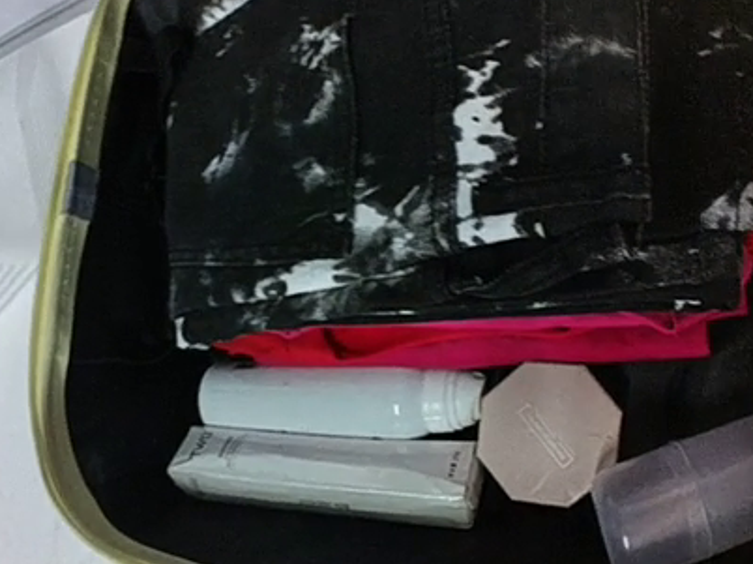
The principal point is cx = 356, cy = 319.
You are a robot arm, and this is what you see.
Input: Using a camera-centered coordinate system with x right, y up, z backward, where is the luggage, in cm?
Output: [-16.2, 0.1, -32.2]
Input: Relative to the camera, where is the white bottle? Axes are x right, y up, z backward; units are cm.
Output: [-0.7, -4.0, -31.4]
